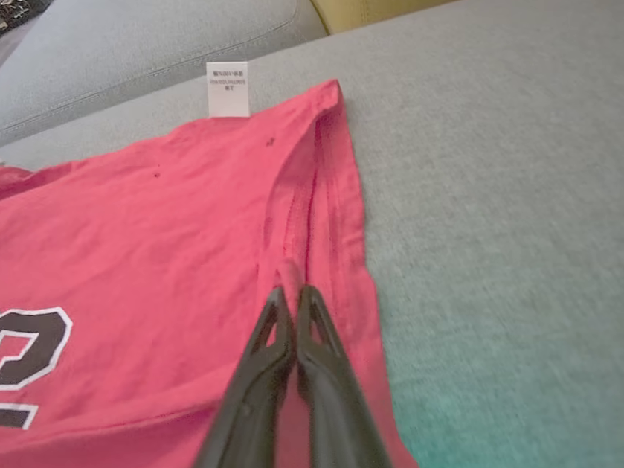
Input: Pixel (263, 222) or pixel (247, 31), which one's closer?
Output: Pixel (263, 222).
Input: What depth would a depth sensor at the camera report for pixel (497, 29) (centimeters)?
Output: 27.7 cm.
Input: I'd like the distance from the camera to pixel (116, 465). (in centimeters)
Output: 11.6 cm.
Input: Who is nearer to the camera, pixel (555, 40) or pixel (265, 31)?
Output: Pixel (555, 40).
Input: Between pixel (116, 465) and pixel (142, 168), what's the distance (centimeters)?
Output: 16.8 cm.
